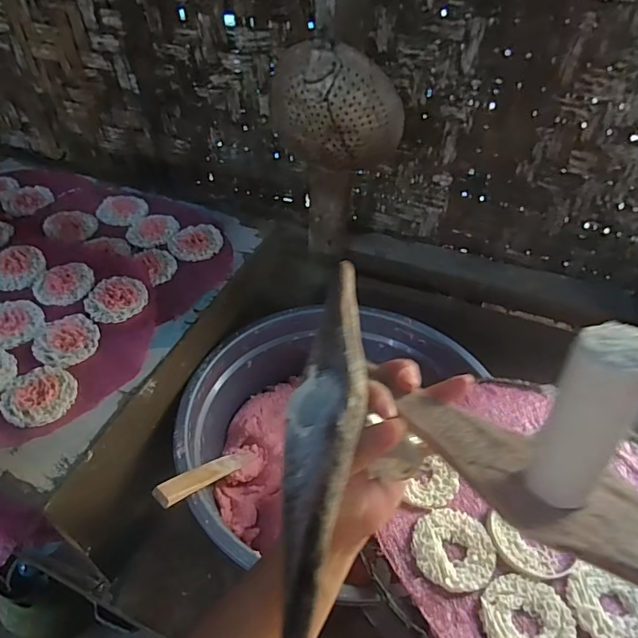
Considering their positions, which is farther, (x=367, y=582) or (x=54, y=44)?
(x=54, y=44)

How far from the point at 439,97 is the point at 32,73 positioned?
0.817 metres

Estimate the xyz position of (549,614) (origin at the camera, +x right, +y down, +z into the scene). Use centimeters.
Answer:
(20.8, 27.0, 42.5)

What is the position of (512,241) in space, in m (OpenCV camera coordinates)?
(0.329, -0.127, 0.870)

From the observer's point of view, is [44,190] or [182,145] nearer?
[44,190]

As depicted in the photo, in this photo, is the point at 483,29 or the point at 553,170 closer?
the point at 483,29

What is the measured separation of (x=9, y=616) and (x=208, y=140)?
3.796 ft

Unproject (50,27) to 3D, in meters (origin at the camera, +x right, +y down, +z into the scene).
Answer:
(-0.502, -0.537, 0.902)

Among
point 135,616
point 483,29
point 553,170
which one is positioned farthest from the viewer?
point 553,170

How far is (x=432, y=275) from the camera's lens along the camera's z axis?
866mm

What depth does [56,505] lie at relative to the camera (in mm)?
424

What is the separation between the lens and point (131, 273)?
2.112 ft

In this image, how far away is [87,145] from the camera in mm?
1056

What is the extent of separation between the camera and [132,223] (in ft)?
2.460

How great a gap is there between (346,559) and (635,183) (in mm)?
698

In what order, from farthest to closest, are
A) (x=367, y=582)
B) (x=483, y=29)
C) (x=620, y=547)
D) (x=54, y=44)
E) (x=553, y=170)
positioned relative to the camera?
(x=54, y=44), (x=553, y=170), (x=483, y=29), (x=367, y=582), (x=620, y=547)

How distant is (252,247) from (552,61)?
0.471 meters

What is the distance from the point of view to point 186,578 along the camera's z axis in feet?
1.925

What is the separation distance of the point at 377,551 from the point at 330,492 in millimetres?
265

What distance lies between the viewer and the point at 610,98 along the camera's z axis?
70.2cm

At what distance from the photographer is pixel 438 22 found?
72.0 centimetres

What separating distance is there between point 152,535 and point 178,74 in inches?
30.58

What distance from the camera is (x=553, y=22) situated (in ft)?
2.227
